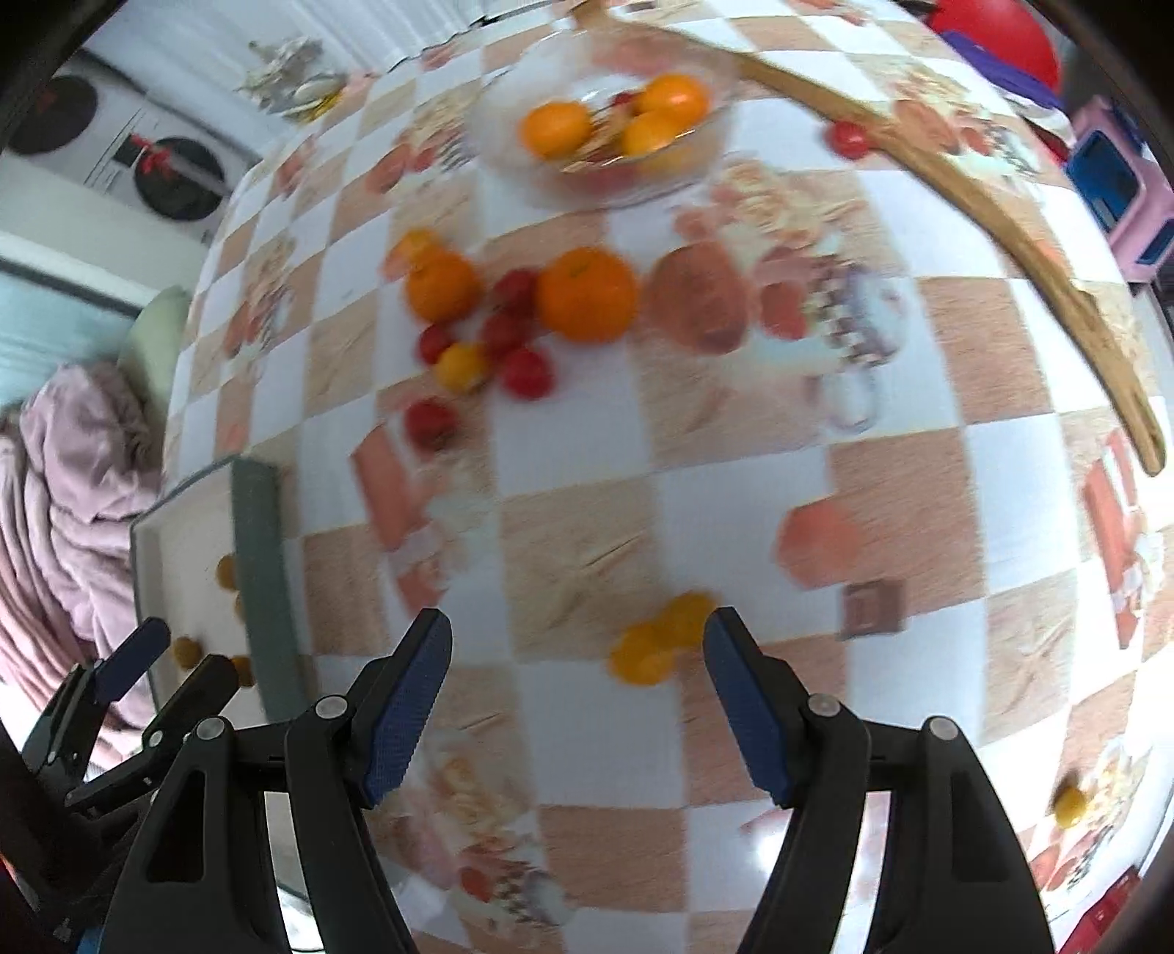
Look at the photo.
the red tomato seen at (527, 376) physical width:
20 mm.
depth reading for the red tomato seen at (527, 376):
165 mm.
